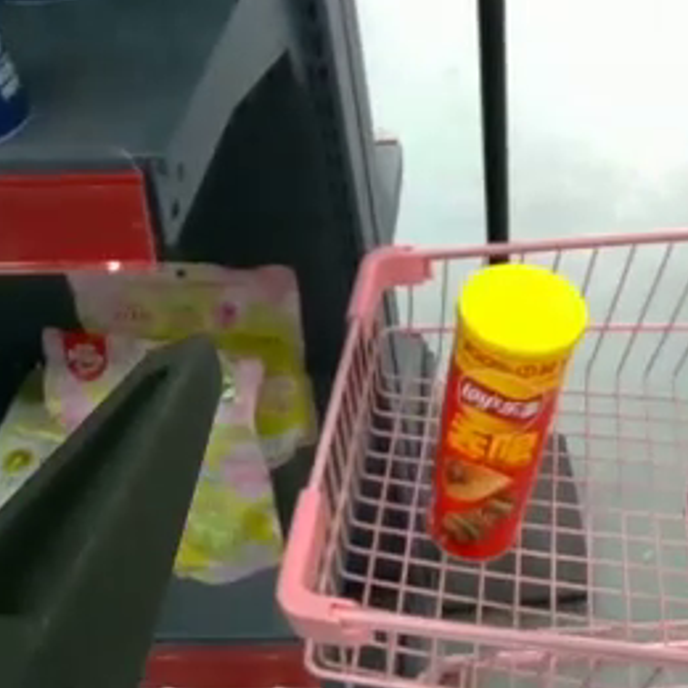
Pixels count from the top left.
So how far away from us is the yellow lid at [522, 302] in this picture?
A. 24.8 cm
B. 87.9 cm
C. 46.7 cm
C

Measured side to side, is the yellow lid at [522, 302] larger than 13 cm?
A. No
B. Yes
A

